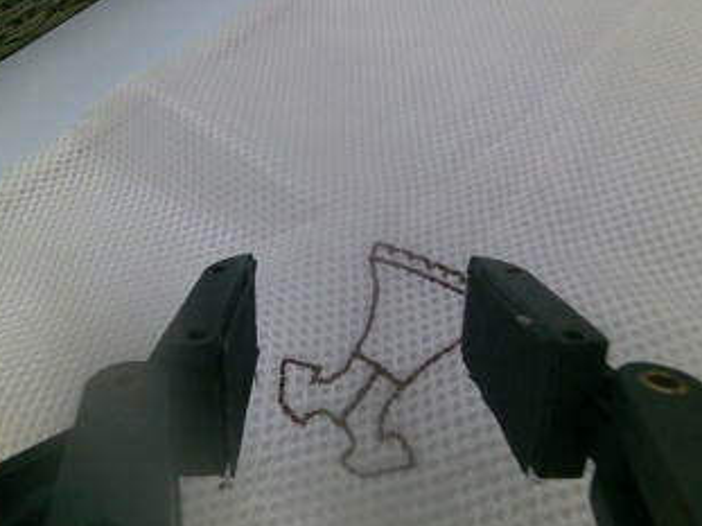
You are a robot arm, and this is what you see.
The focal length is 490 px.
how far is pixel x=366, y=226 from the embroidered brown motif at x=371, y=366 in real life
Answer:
55 millimeters.
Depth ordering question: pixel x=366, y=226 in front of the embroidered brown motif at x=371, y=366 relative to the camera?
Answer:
No.
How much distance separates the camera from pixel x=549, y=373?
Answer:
70 millimeters.
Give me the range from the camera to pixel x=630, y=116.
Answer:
206 millimeters.
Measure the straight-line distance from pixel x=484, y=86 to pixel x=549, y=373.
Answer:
186 millimeters.
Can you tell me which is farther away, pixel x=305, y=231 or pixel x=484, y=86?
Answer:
Pixel x=484, y=86.
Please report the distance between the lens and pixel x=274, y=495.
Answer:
134 millimeters.
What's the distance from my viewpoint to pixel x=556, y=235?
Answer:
177 millimeters.
